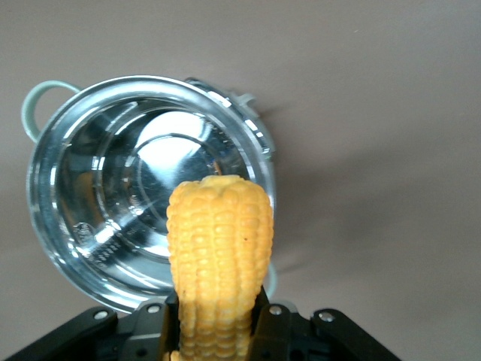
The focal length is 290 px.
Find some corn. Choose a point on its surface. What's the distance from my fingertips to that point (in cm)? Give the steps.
Where the fingertips would meet: pixel (223, 287), depth ≈ 16.4 cm
Corn: pixel (219, 214), depth ≈ 12.0 cm
Forward = object depth − fingertip depth = 12.0 − 16.4 = -4.4 cm
Right of the fingertips ≈ 0.1 cm
Down from the fingertips ≈ -4.6 cm
Straight-line distance = √(forward² + right² + down²) = √((-4.4)² + 0.1² + (-4.6)²) = 6.4 cm
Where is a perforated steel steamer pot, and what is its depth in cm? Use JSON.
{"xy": [131, 137], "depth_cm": 34.4}
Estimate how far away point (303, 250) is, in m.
0.415
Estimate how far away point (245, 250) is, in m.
0.121
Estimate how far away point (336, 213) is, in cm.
40.3
